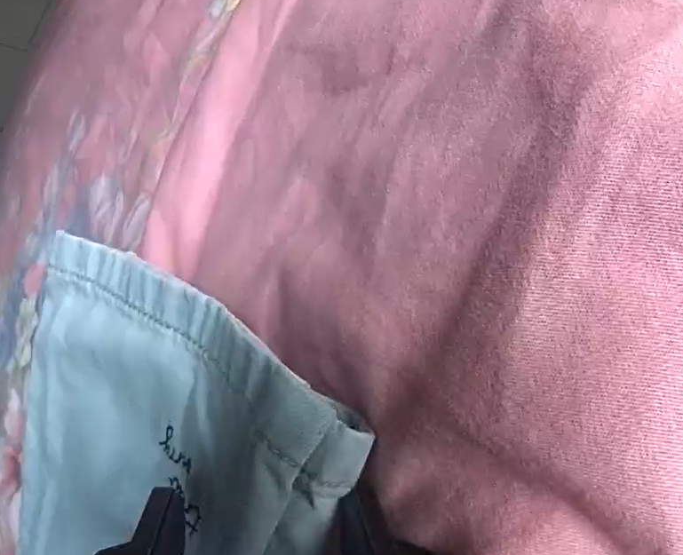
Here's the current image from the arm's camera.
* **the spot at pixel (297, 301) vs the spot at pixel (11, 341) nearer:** The spot at pixel (297, 301)
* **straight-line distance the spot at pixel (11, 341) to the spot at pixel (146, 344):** 13 in
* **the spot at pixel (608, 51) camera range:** 3 in
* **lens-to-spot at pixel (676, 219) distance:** 3 in
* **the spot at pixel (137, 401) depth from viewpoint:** 6 in
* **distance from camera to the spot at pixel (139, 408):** 6 in
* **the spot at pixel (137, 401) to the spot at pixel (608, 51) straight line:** 6 in
